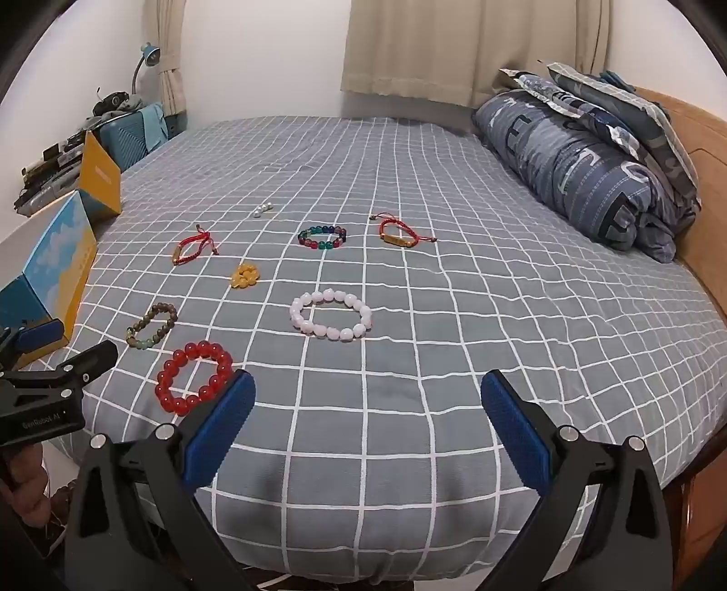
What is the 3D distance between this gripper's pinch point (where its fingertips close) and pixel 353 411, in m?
0.08

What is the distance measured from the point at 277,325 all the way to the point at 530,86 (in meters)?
1.07

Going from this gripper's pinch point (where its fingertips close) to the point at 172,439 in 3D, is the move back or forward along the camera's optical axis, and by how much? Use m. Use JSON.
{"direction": "back", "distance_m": 0.072}

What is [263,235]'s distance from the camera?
371 millimetres

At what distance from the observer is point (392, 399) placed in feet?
0.67

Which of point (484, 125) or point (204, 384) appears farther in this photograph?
point (484, 125)

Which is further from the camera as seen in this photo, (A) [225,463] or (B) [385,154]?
(B) [385,154]

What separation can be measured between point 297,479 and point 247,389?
9.5 cm

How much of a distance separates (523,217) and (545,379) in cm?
43.4

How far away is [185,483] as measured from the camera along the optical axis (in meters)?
0.05

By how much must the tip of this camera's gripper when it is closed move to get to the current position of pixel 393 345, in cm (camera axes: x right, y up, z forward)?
(1.9, -0.7, 11.8)

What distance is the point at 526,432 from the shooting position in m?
0.07

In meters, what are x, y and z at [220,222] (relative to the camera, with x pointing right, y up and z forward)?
(-0.247, 0.120, 0.400)

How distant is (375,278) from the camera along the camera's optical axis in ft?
1.03

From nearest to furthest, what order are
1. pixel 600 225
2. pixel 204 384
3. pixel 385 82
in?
pixel 204 384 < pixel 600 225 < pixel 385 82

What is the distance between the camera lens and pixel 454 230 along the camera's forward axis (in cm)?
42.8

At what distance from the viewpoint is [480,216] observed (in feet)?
1.62

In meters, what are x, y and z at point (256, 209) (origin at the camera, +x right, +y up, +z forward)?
(-0.200, 0.150, 0.441)

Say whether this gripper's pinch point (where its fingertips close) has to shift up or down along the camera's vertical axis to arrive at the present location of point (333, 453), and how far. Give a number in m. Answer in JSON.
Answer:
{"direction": "down", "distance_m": 0.069}

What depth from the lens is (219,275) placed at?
0.974 feet

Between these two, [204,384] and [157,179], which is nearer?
[204,384]

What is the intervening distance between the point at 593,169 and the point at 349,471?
0.72m

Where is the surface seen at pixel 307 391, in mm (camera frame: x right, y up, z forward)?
(-49, -73, 202)

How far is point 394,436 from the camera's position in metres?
0.18

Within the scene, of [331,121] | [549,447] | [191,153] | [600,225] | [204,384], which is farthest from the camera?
[331,121]

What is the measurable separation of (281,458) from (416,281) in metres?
0.23

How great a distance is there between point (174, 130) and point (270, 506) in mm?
1618
